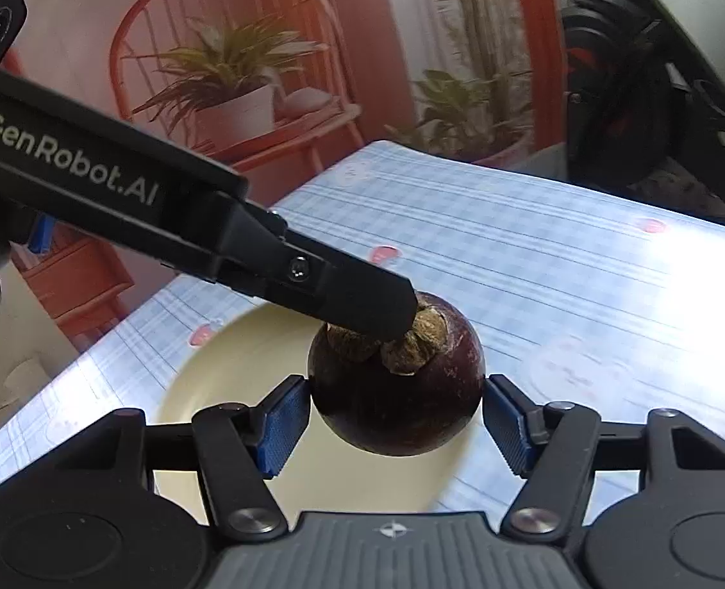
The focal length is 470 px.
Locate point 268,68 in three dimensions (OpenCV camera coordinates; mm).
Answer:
(-167, -387, 752)

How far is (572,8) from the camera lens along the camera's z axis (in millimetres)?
897

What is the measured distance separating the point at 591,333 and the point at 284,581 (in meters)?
0.274

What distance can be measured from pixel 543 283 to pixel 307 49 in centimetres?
64.8

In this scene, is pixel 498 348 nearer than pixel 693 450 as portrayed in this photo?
No

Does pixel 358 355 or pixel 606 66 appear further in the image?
pixel 606 66

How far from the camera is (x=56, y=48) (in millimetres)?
593

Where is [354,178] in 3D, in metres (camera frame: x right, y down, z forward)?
(-0.009, -0.128, 0.522)

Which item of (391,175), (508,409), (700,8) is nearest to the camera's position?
(508,409)

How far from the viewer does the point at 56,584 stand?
41mm

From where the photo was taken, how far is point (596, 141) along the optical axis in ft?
3.442

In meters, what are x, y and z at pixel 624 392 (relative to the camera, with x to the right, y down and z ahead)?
(0.146, 0.057, 0.238)

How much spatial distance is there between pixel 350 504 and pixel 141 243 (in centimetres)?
19.0

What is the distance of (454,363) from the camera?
116mm

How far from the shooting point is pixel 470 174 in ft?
1.548

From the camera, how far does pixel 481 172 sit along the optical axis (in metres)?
0.472

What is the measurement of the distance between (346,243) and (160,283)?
607mm

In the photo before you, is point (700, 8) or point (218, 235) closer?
point (218, 235)

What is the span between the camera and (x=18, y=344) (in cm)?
109.3

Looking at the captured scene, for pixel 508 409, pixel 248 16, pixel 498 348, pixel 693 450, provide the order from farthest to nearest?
pixel 248 16 > pixel 498 348 > pixel 508 409 > pixel 693 450

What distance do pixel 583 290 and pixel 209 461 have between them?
0.292m

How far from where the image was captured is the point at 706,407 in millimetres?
210

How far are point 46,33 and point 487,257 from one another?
29.96 inches
